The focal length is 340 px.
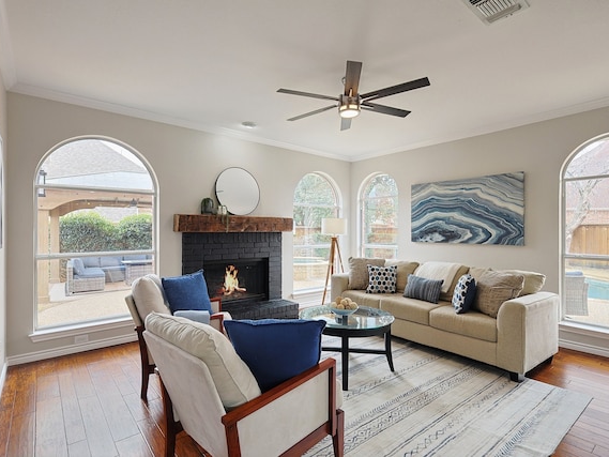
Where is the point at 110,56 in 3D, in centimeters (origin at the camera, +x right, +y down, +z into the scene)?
(-156, -139, 271)

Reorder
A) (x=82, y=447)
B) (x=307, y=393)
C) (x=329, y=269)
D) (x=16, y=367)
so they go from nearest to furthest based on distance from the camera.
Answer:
(x=307, y=393), (x=82, y=447), (x=16, y=367), (x=329, y=269)

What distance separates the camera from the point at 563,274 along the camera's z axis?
4.12m

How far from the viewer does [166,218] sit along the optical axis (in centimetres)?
420

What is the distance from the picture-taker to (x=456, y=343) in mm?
3497

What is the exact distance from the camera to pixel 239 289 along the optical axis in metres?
4.98

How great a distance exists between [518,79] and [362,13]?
6.12 feet

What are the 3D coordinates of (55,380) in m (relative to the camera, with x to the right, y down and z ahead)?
(-2.19, 1.34, 2.94)

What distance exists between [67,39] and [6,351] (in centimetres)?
291

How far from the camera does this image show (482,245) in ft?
15.6

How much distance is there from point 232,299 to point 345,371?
2351 mm

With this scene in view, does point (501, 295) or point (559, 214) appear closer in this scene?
point (501, 295)

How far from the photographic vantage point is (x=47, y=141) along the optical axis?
3419 millimetres

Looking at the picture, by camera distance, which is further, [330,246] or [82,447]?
[330,246]

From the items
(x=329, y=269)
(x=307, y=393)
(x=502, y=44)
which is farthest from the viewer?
(x=329, y=269)

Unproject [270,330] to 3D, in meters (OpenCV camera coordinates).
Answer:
(-0.16, 0.48, 1.61)

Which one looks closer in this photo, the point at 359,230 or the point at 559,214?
the point at 559,214

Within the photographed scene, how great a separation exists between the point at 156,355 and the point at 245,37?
218 cm

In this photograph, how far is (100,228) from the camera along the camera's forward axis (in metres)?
3.82

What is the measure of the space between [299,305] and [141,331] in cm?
304

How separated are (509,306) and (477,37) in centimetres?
224

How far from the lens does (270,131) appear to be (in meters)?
4.77

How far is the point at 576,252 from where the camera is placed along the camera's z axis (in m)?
4.05
